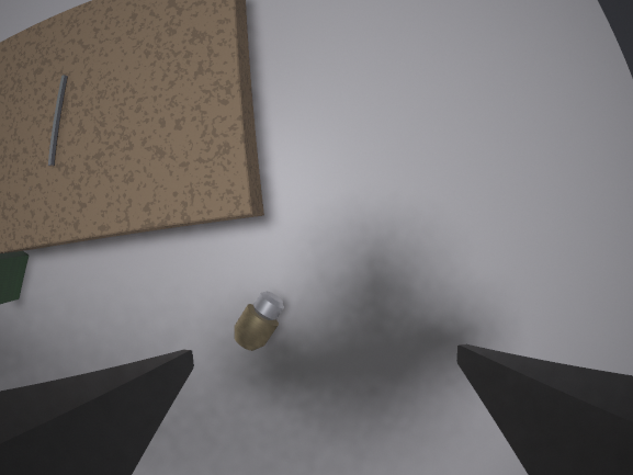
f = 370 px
<question>Estimate how far from the lens the point at (x=104, y=89) is. Tell me briefly.</question>
<answer>Somewhere near 188 mm.</answer>
<question>depth from camera for the box at (x=123, y=116)
Tell me briefly.</question>
<answer>Somewhere near 189 mm.</answer>
<question>In this picture, how far from the camera is the point at (x=130, y=351)? Answer in a sentence.</question>
<answer>I'd say 244 mm.</answer>
<question>Range to the plug at (x=258, y=321)? Answer in a sentence.</question>
<answer>I'd say 220 mm.</answer>
